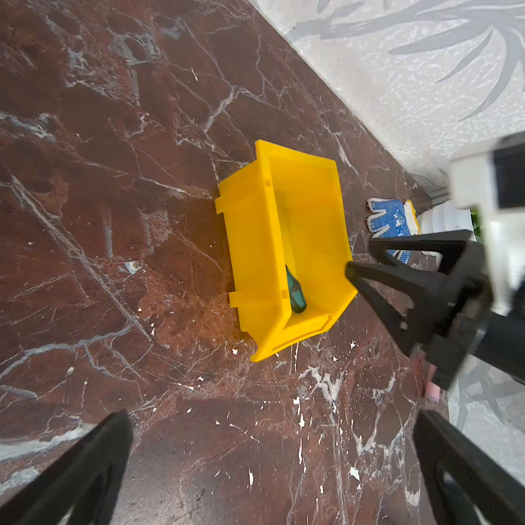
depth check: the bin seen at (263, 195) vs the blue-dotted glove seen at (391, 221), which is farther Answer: the blue-dotted glove
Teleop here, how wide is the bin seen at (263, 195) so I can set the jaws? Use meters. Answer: 0.124 meters
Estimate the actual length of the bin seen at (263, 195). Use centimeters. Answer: 18.5 centimeters
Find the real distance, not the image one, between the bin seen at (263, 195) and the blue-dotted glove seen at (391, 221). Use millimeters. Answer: 425 millimeters
